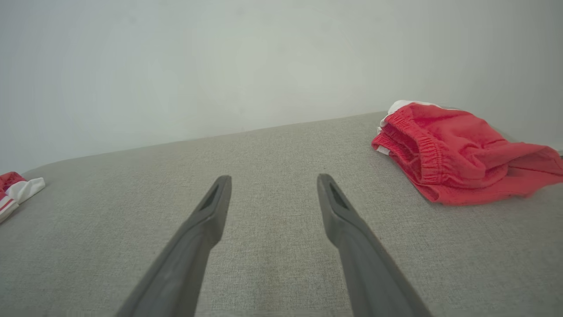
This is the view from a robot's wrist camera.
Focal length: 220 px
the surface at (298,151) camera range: 13.1 in
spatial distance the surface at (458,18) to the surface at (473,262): 21.6 in
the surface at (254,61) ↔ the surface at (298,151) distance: 12.1 in
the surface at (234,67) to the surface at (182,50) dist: 4.9 in
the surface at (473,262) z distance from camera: 6.7 in
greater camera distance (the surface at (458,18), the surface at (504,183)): the surface at (458,18)
